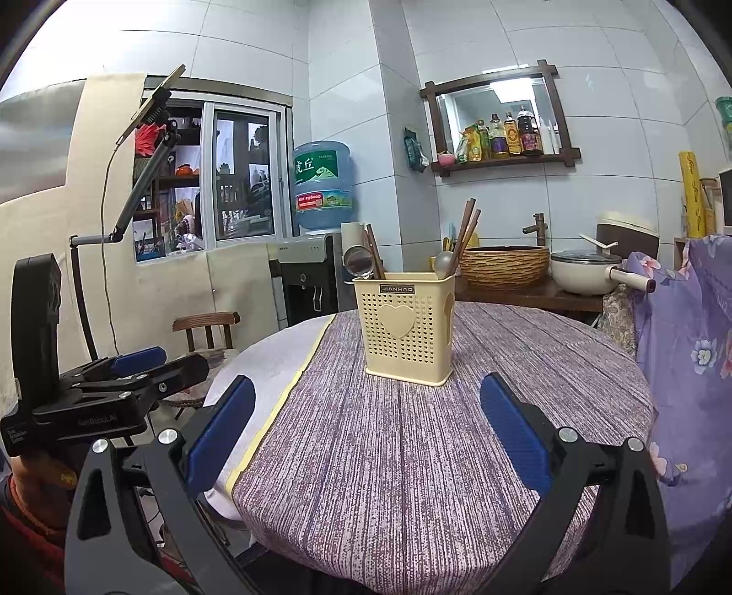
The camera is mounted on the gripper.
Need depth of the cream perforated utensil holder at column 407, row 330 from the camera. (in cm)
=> Approximately 38.7 cm.
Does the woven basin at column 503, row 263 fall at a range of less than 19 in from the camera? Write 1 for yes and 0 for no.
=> 0
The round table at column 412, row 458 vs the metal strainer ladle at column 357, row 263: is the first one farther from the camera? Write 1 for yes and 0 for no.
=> 0
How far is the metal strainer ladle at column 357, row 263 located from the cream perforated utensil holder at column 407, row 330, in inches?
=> Looks like 4.8 in.
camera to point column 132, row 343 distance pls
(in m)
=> About 0.733 m from the camera.
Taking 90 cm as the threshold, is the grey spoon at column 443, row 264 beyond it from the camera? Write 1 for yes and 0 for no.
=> 0
